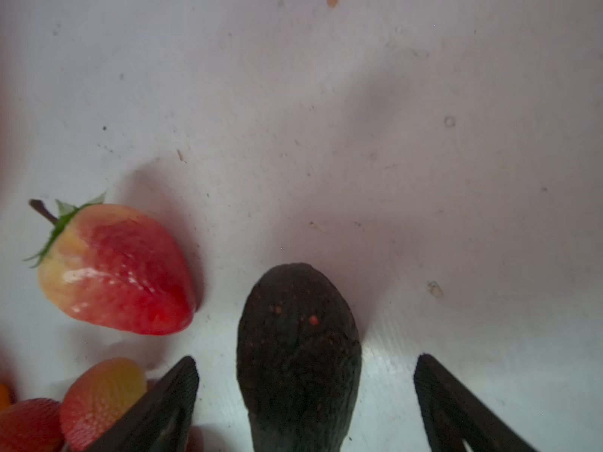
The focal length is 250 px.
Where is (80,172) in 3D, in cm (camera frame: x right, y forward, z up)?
(-14.4, 16.7, 3.3)

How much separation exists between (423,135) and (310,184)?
55 mm

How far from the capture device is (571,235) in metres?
0.101

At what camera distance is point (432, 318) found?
0.119 m

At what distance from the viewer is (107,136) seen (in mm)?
159

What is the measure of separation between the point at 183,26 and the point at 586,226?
20.9 centimetres

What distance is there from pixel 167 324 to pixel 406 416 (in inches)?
5.10

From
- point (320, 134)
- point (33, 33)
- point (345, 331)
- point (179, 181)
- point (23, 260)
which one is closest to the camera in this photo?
point (345, 331)

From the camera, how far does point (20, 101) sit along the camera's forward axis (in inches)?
7.03

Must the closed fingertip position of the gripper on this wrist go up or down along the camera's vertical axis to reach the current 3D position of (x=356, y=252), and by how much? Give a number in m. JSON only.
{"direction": "up", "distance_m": 0.037}

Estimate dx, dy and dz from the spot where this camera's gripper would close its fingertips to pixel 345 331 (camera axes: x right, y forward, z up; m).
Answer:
(0.018, 0.007, 0.010)

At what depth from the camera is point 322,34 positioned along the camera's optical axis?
0.120 m

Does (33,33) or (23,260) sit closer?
(33,33)

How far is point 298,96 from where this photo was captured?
0.125 meters

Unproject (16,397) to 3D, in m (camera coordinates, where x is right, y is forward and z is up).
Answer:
(-0.234, 0.210, -0.132)

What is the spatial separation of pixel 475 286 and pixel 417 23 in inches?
4.38

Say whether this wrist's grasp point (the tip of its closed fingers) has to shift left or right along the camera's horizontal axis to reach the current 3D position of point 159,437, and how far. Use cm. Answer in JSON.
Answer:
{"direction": "left", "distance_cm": 3.9}

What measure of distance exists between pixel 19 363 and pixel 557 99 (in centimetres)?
37.4

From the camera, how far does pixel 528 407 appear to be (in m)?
0.111

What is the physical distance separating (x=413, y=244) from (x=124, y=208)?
144 millimetres

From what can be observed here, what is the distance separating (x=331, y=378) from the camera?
91 millimetres

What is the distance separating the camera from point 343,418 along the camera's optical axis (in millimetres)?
97

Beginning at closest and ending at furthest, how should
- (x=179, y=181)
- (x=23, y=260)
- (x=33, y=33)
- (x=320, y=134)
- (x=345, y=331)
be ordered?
(x=345, y=331)
(x=320, y=134)
(x=179, y=181)
(x=33, y=33)
(x=23, y=260)

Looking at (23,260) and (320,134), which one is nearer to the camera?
(320,134)

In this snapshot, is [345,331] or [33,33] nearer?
[345,331]

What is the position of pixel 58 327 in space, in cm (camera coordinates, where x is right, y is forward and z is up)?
(-17.8, 18.8, -7.0)

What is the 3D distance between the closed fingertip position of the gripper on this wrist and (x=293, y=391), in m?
0.009
